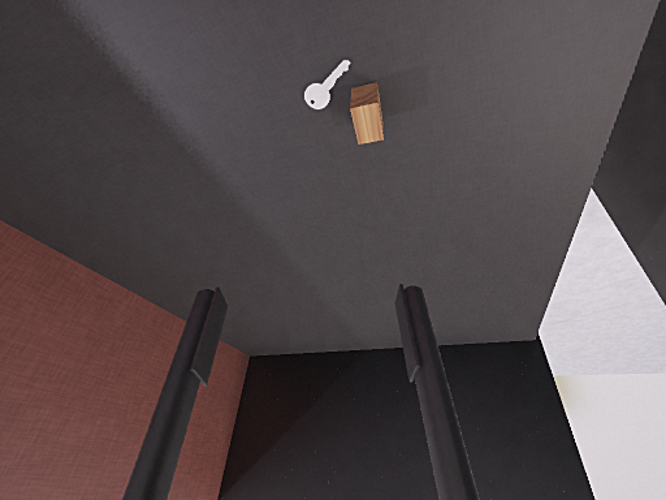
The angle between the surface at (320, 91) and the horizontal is 1°.
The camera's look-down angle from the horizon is 36°.
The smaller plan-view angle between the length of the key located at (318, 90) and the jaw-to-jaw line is 46°.
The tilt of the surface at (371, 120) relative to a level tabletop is 0°.
